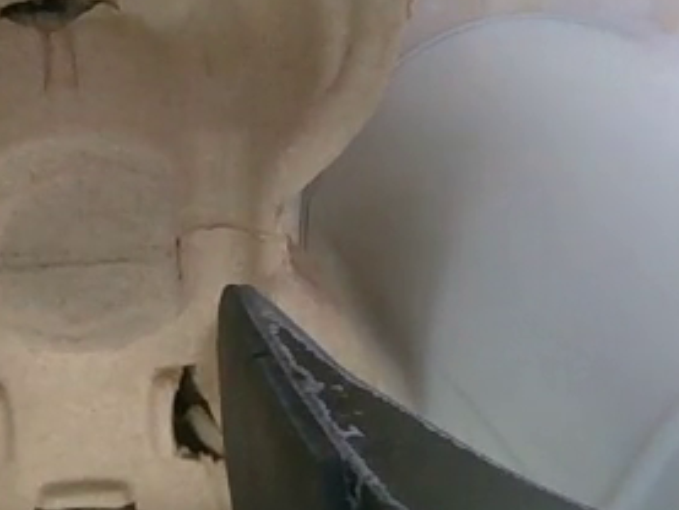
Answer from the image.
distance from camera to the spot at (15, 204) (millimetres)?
161 millimeters
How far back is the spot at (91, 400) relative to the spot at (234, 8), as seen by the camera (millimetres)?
40 millimeters
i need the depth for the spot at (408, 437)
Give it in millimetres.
97 millimeters
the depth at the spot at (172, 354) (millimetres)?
224 millimeters
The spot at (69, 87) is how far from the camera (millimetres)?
173 millimeters
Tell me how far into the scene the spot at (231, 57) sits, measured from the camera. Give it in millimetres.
185 millimeters
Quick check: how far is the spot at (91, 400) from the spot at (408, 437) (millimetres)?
143 millimeters
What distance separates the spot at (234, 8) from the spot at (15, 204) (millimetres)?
54 millimeters
